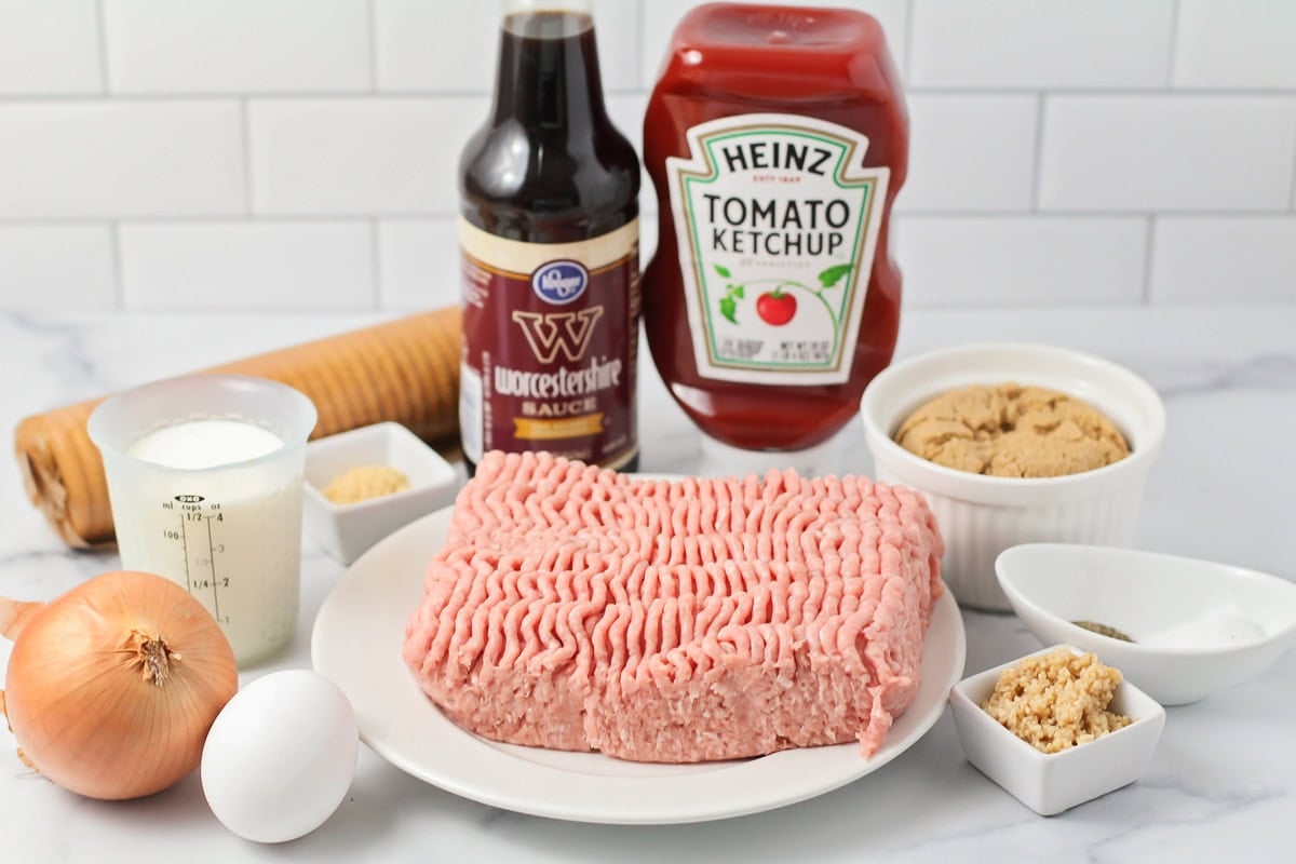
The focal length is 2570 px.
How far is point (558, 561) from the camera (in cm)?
79.3
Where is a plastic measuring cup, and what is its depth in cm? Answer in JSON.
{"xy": [213, 496], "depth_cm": 81.1}
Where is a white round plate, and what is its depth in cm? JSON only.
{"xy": [555, 772], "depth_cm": 75.7}
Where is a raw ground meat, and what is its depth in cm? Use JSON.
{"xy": [676, 611], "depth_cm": 77.1}
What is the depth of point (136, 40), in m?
1.042
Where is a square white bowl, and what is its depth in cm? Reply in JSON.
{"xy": [1056, 767], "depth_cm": 75.6}
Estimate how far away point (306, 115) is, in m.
1.058
